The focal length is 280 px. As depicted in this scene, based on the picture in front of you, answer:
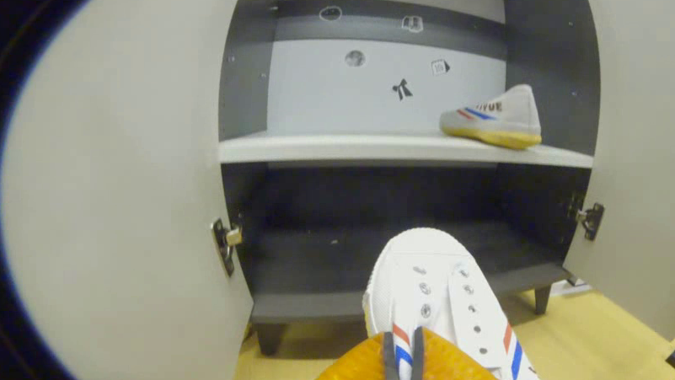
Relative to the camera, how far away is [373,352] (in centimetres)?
10.1

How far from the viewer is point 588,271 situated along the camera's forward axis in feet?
0.773

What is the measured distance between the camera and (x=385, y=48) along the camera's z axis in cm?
41.8

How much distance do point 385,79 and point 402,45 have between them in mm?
84

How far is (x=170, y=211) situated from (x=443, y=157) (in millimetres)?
235

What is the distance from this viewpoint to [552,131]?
0.348 metres

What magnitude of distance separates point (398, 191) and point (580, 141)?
13.81 inches

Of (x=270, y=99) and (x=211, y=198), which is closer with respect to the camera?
(x=211, y=198)

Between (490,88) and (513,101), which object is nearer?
(513,101)

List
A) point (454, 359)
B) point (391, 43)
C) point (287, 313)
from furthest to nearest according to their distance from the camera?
point (391, 43) → point (287, 313) → point (454, 359)

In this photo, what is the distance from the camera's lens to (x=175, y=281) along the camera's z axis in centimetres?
15.7

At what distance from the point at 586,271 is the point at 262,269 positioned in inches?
18.36

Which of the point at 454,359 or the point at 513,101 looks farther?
the point at 513,101

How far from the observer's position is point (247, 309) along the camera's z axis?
0.878 feet

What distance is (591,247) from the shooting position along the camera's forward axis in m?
0.238

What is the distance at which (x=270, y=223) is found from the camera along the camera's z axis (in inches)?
20.14

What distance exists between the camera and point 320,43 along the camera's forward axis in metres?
0.412

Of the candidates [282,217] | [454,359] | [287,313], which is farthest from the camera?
[282,217]

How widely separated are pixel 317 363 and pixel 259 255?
0.201 metres

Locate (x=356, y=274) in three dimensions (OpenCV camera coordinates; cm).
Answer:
(2.1, 12.7, 34.2)

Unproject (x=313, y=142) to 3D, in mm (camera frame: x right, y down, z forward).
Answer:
(-22, -47, 236)

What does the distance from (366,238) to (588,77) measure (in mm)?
486

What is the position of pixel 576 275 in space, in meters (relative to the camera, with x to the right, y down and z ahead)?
(0.338, 0.145, 0.256)
